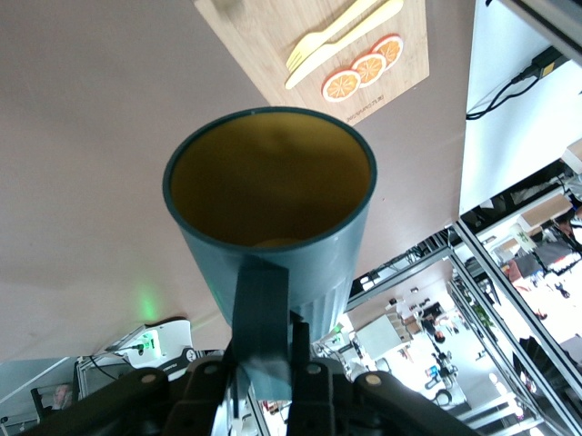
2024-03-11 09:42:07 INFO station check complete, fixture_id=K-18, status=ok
Of the two, the point at (261, 323) and point (146, 19), which one is farther back?
point (146, 19)
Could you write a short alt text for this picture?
A blue cup with a yellowish-brown inside is seen up close at a robot gripper, above a table with a wooden board.
Tell me the distance from the viewpoint to point (339, 228). [inches] Just the number.
4.6
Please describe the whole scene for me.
A blue cup fills the middle of the view, right by the dark fingers of a gripper, over a plain brownish-grey tabletop. Near the top is a wooden board with a fork, a knife and three orange slices on it. Beyond the table are metal frames, cables and a busy, brightly lit room.
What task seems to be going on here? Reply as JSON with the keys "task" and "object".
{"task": "grasping or handling a cup with a gripper", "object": "blue cup"}
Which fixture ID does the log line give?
K-18
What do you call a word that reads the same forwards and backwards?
A palindrome
What is the depth value of point (7, 307)? [inches] Just the number.
25.2
Now find how far point (339, 228) is from point (210, 35). [inches] Just the number.
14.0
